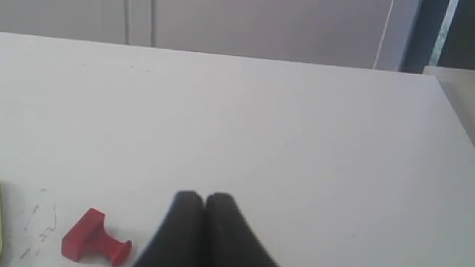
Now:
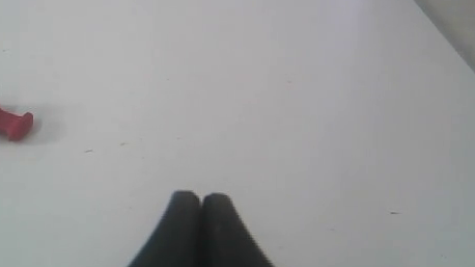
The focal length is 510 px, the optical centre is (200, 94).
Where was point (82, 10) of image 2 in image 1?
[174, 132]
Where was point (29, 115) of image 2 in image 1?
[129, 243]
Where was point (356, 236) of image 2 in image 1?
out of view
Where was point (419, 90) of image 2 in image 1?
[472, 261]
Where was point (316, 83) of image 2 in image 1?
[377, 239]
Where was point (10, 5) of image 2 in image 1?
[115, 120]
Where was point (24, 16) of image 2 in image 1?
[126, 132]
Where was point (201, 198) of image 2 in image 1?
on the gripper
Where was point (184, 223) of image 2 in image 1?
on the gripper
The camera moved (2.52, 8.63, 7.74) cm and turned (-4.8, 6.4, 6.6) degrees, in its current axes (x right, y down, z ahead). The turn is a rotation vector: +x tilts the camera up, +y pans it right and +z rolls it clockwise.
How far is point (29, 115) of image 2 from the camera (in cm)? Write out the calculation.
In image 1: (129, 243)
Lens distortion: small
Corrected for the turn = (129, 243) rotated by (4.8, -6.4, -6.6) degrees = (87, 211)
Parallax in y = 211 - 115 = 96 px
Pixels from centre = 211 - 94 = 117 px
Depth = (focal length × move down - pixels from centre × move ahead) / parallax = (510 × 8.63 - 117 × 7.74) / 96 = (4401.3 - 905.58) / 96 = 3495.72 / 96 = 36.4 cm
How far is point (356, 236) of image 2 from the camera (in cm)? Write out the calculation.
In image 1: out of view, so can't triangulate
Depth by eye ≈ 30.2 cm
